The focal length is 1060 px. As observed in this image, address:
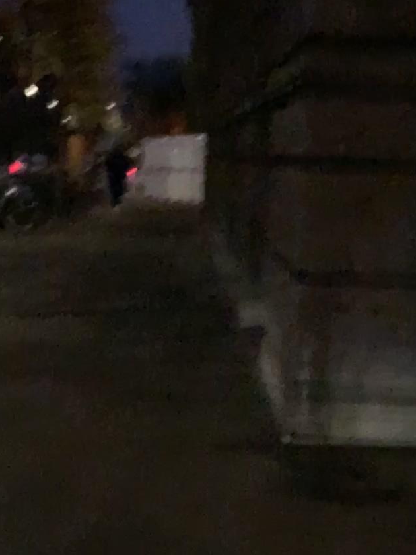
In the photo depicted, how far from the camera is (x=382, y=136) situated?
4.84 m

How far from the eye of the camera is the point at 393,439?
4.87 m

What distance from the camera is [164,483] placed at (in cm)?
416

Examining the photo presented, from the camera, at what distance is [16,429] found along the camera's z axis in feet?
15.8

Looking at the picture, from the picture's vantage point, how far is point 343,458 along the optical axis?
462 centimetres

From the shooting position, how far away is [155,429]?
16.2 ft

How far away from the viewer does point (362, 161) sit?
487cm
